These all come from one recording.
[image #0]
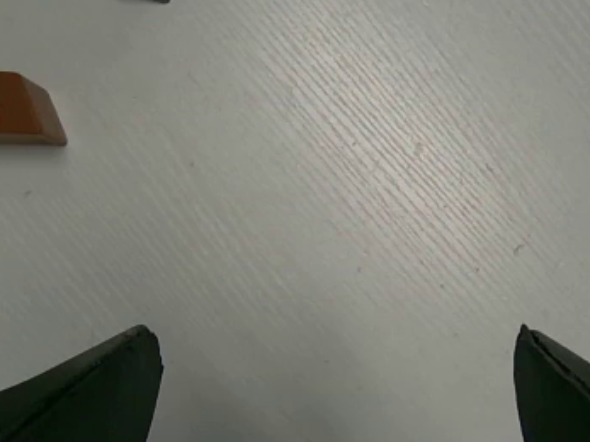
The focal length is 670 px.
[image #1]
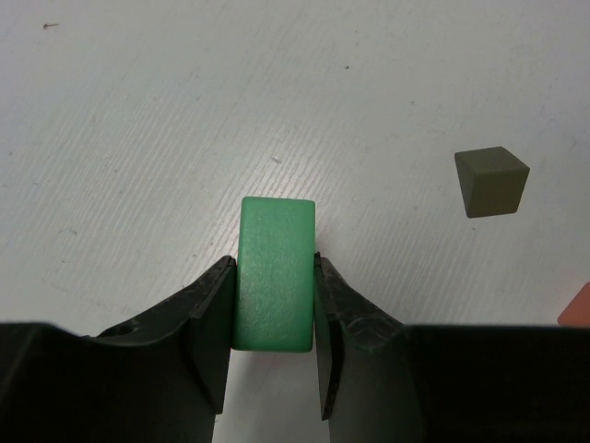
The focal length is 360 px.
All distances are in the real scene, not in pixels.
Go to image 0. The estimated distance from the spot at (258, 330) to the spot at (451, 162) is 12 centimeters.
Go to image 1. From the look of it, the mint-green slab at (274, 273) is 13 centimeters from the camera.
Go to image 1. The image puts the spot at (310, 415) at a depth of 19 centimeters.
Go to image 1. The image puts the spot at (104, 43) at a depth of 23 centimeters.
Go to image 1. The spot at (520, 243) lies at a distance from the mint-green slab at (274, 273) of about 15 centimeters.
